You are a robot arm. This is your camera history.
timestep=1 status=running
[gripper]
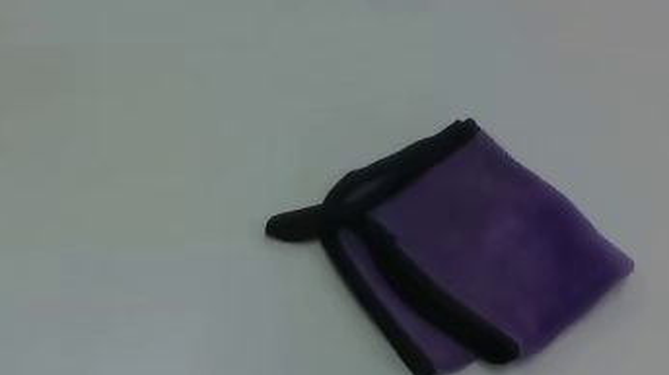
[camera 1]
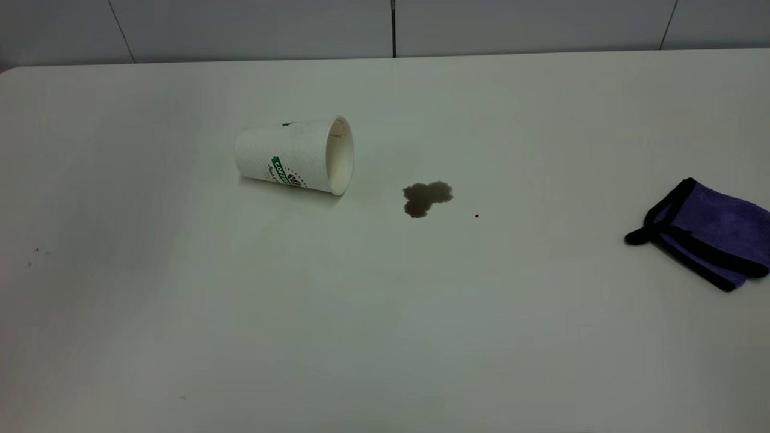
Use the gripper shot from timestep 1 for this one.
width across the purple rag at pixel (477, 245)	119 millimeters
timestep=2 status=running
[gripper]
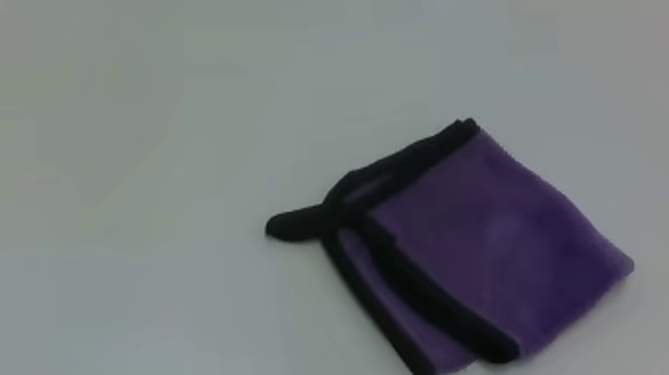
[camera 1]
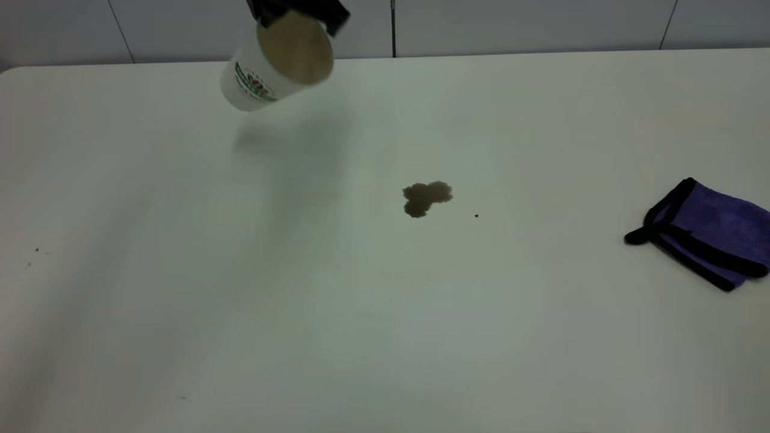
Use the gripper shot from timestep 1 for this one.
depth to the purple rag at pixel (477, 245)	549 millimeters
